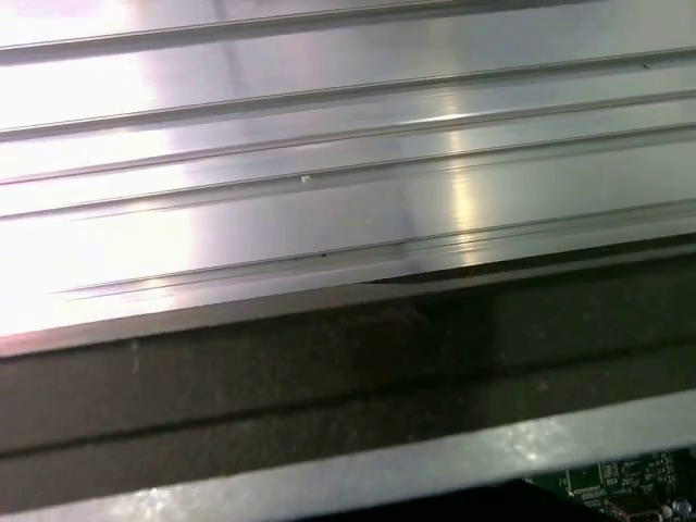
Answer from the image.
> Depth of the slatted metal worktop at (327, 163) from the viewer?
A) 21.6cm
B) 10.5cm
A)
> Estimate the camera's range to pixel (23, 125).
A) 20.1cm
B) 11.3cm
A)
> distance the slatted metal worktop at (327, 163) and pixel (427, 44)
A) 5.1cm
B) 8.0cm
B)
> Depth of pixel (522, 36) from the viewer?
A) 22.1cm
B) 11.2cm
A)
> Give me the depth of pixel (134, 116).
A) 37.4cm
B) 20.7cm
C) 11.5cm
B)
